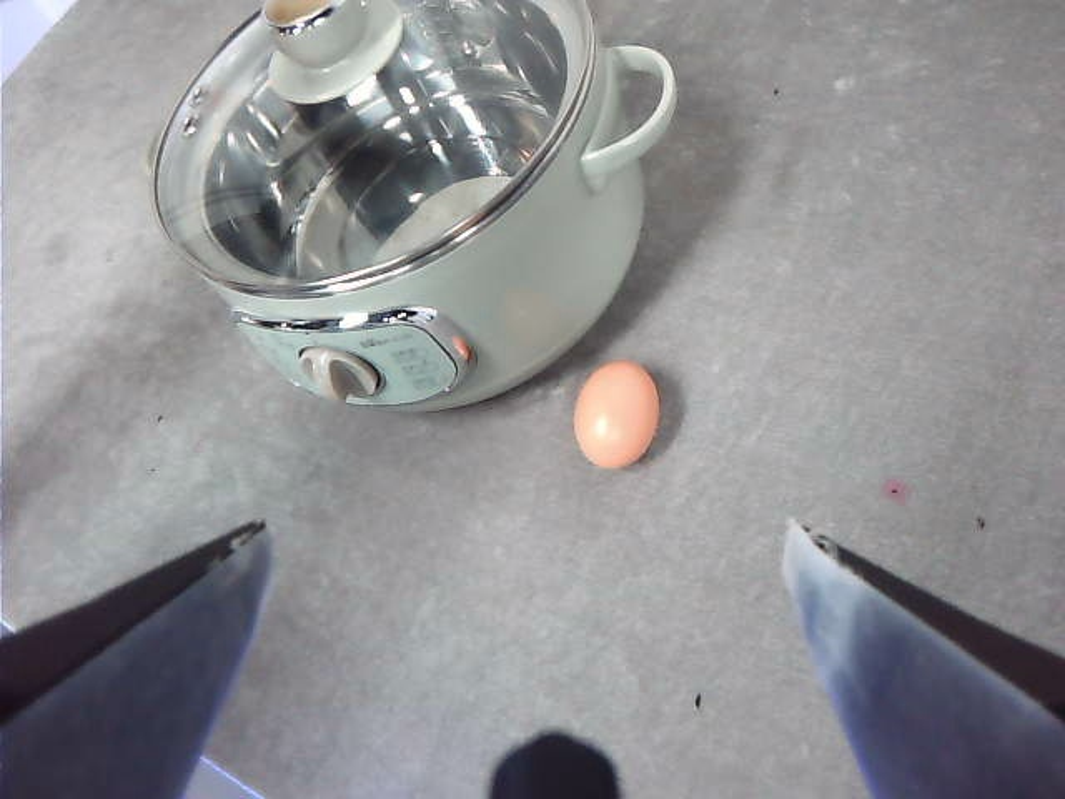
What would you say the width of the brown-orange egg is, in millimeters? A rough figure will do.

about 42 mm

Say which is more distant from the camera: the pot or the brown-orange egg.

the pot

